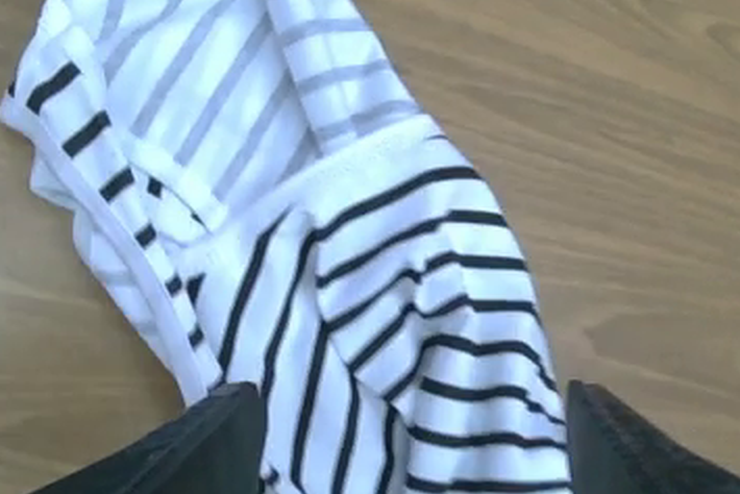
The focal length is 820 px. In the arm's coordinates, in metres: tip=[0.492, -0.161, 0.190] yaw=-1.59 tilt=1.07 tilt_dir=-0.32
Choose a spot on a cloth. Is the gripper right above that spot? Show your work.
Cloth: pixel (288, 230)
Going straight down, the gripper lands at: (211, 398)
Offset right in the picture ≈ 0.023 m
Offset up in the picture ≈ 0.062 m
Picture right, in the arm's axes = (cos(yaw), sin(yaw)) = (cos(-1.59), sin(-1.59)) = (-0.019, -1.000)
Picture up, in the arm's axes = (-sin(yaw), cos(yaw)) = (1.000, -0.019)
Move = offset right × picture right + offset up × picture up = 0.023 × (-0.019, -1.000) + 0.062 × (1.000, -0.019) = (0.062, -0.024) m
Target = tip + move = (0.492, -0.161) + (0.062, -0.024) = (0.554, -0.185) m
Length of the move = √(0.062² + (-0.024)²) = 0.066 m
Lined up (within 0.02 m)? 0.066 ≥ 0.02, so no
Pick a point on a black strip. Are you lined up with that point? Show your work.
Black strip: pixel (67, 73)
Going straight down, the gripper lands at: (211, 398)
Offset right in the picture ≈ -0.055 m
Offset up in the picture ≈ 0.103 m
Picture right, in the arm's axes = (cos(yaw), sin(yaw)) = (cos(-1.59), sin(-1.59)) = (-0.019, -1.000)
Picture up, in the arm's axes = (-sin(yaw), cos(yaw)) = (1.000, -0.019)
Move = offset right × picture right + offset up × picture up = -0.055 × (-0.019, -1.000) + 0.103 × (1.000, -0.019) = (0.104, 0.053) m
Target = tip + move = (0.492, -0.161) + (0.104, 0.053) = (0.596, -0.108) m
Length of the move = √(0.104² + 0.053²) = 0.117 m
Lined up (within 0.02 m)? 0.117 ≥ 0.02, so no
